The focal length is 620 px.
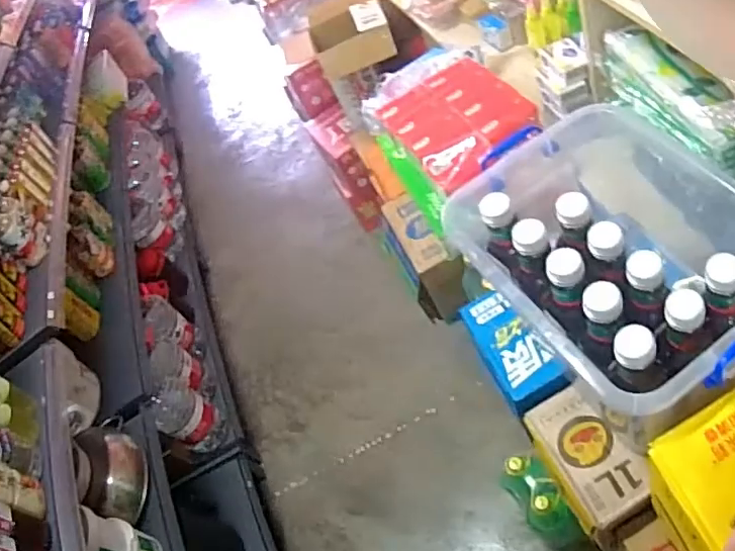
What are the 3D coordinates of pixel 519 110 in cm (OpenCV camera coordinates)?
(26.7, -29.7, 105.8)

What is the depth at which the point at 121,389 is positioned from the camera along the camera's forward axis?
1.420 meters

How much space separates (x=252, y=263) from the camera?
216.8 cm

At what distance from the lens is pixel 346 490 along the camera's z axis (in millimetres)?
1606

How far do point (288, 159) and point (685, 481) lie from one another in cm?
211.5

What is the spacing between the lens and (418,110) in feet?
3.796

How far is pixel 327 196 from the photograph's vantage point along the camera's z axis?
2217mm

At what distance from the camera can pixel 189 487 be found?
1.593 meters

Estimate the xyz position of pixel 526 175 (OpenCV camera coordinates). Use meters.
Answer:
(0.201, -0.128, 0.766)

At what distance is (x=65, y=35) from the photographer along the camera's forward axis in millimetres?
2004

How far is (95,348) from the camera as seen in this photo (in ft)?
5.022

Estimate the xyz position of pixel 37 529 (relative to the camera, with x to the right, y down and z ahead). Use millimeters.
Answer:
(-555, 403, 851)

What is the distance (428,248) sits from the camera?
1182mm

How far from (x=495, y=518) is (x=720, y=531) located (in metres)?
1.068
